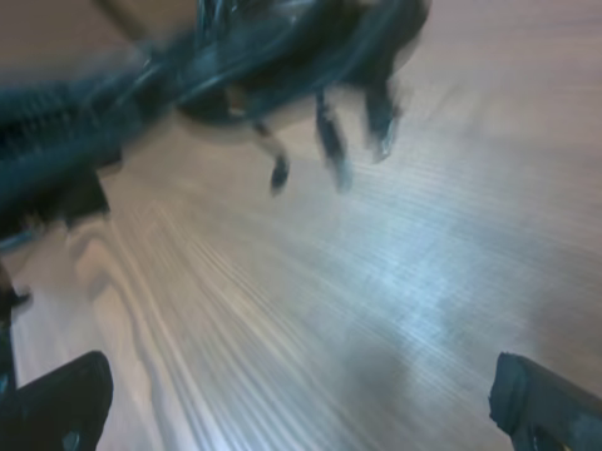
Operator: Looking at this photo, what's the depth of the spot at pixel <266, 211>?
a: 0.378 m
b: 0.674 m
Robot: a
Operator: Give the depth of the spot at pixel <381, 327> relative to the camera.
a: 0.250 m
b: 0.133 m
Robot: a
Operator: Quick one: depth of the spot at pixel <396, 404>?
a: 0.142 m
b: 0.222 m
Robot: b
Operator: What's the depth to the spot at pixel <88, 321>?
a: 0.902 m
b: 0.479 m
Robot: b
Operator: what's the real distance the spot at pixel <396, 404> to the spot at pixel <381, 327>
a: 0.027 m
b: 0.045 m
c: 0.016 m
Robot: b
Operator: Tell me how far into the scene the spot at pixel <588, 87> sits, measured from the camera.
a: 0.245 m
b: 0.515 m
Robot: a
Operator: Find the distance between the spot at pixel <588, 87> and the spot at pixel <266, 211>.
a: 0.468 m
b: 0.258 m
c: 0.849 m
d: 1.539 m
Robot: b
Operator: Is the spot at pixel <460, 137> located more distant from the camera compared to the spot at pixel <178, 246>?
a: Yes
b: No
Robot: b
